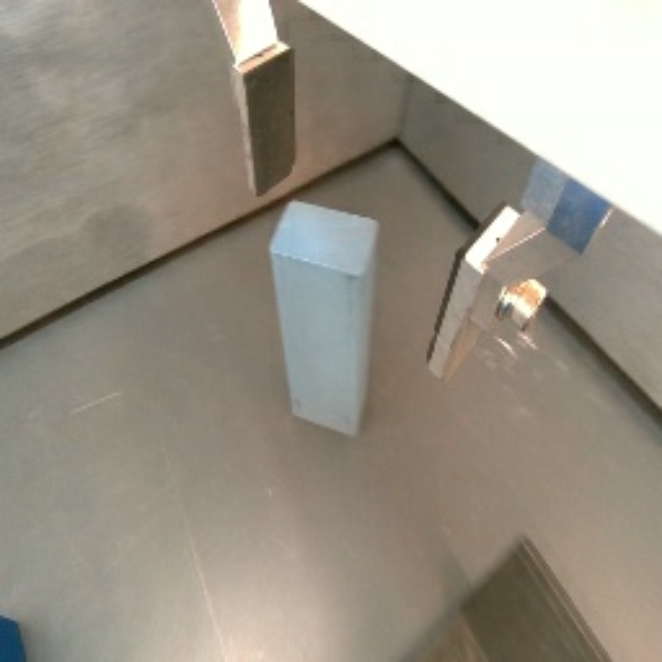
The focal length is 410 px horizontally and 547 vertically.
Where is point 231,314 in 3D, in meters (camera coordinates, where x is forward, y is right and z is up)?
(0.284, -0.064, 0.010)

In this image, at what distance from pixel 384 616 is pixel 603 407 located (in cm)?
16.2

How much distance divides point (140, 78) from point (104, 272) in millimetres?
107

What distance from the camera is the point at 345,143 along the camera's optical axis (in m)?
0.348

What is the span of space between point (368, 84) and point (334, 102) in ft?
0.105

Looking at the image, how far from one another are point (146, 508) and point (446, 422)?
17.4 cm

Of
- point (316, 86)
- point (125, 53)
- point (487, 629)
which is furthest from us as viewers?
point (316, 86)

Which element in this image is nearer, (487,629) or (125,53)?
(487,629)

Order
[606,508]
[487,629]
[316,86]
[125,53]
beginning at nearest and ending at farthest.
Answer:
[487,629] → [606,508] → [125,53] → [316,86]

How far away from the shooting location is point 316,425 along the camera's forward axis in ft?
0.791

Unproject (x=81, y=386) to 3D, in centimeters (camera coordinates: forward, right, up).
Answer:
(26.0, -15.6, -2.6)

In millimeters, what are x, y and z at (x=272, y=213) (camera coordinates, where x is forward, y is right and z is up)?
(333, -41, 74)

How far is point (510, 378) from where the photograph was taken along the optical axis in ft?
0.826

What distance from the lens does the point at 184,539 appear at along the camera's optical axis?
212 millimetres

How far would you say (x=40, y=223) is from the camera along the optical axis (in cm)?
27.2

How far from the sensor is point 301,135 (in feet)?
1.075

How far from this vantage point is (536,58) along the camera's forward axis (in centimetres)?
6.4

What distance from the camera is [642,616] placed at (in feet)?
0.617

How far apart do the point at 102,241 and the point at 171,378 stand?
9.7 cm

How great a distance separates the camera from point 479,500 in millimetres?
216

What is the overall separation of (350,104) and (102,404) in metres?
0.253

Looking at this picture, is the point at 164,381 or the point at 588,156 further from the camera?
the point at 164,381

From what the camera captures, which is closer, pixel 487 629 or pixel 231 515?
pixel 487 629
